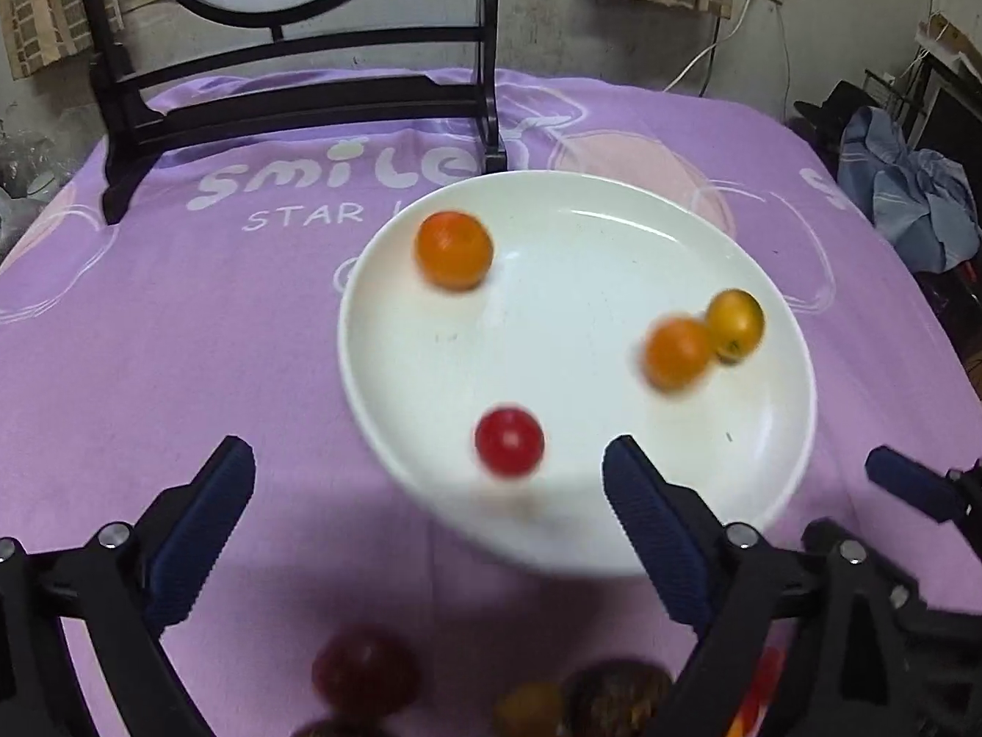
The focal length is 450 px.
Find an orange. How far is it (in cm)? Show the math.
Pixel: (452, 245)
Edge pixels: (415, 250), (493, 250)
Size in the image = 493 - 415 = 78 px
Real size ≈ 4.1 cm
Depth = focal length · real size / size in the image = 450 · 4.1 / 78 = 23.7 cm
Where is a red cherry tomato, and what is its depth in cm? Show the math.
Pixel: (509, 437)
Edge pixels: (509, 407), (509, 477)
Size in the image = 477 - 407 = 70 px
Real size ≈ 2.8 cm
Depth = focal length · real size / size in the image = 450 · 2.8 / 70 = 18.0 cm
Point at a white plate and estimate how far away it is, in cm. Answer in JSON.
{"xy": [595, 258], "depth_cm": 26.9}
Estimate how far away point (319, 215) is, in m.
0.300
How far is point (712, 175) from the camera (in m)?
0.333
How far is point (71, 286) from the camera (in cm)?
26.7
